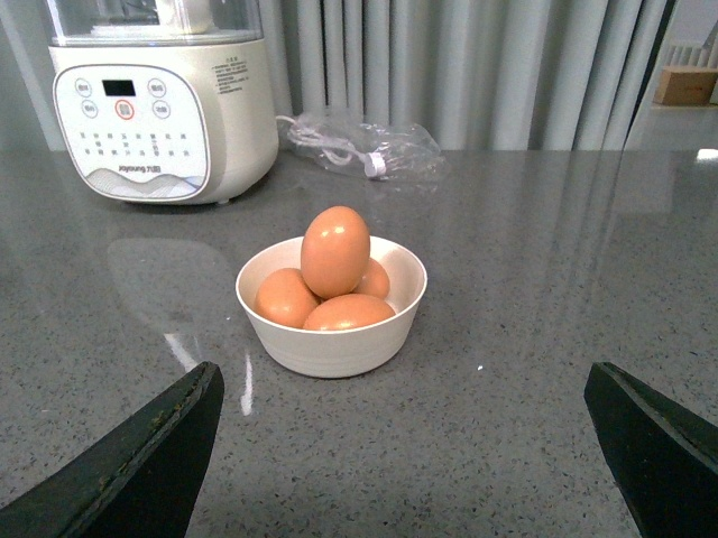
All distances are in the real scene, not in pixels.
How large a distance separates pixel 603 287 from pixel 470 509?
0.756ft

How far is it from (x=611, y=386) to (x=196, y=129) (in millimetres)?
425

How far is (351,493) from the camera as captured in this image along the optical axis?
20.3 cm

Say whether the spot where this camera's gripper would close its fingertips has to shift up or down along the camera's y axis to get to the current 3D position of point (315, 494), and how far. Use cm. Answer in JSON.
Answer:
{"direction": "down", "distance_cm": 7.8}

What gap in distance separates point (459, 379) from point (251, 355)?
131 mm

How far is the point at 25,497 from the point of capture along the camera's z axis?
6.3 centimetres

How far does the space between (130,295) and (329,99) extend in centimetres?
45.6

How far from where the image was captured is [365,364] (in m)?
0.257

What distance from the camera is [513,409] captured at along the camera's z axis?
9.59 inches

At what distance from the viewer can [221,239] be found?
1.431 ft

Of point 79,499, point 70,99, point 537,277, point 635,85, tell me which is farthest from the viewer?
point 635,85

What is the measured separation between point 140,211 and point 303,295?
0.321m

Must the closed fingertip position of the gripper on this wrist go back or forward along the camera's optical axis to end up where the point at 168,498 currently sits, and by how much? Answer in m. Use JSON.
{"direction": "back", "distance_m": 0.021}

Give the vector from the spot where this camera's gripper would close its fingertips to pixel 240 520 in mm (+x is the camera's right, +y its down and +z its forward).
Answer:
(-60, 85, 93)

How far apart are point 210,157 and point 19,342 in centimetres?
22.9

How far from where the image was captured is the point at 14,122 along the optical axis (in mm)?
721

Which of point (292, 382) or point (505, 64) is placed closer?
point (292, 382)

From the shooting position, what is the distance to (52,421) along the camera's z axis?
0.241 meters

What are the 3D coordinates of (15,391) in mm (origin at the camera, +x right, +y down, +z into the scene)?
(-204, 69, 262)

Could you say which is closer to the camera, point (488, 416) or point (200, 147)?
point (488, 416)

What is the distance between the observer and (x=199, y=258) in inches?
15.84

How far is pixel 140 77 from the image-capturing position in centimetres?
40.2

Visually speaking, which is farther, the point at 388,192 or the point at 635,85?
the point at 635,85

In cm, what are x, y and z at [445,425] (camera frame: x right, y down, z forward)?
(4.5, 8.0, 23.5)

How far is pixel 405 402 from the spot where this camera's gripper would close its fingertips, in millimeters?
158

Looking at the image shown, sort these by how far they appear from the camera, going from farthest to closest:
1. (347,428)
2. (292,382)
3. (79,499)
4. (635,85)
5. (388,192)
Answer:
(635,85)
(388,192)
(292,382)
(347,428)
(79,499)

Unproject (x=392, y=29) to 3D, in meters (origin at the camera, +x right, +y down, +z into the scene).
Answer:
(0.045, -0.346, 0.626)
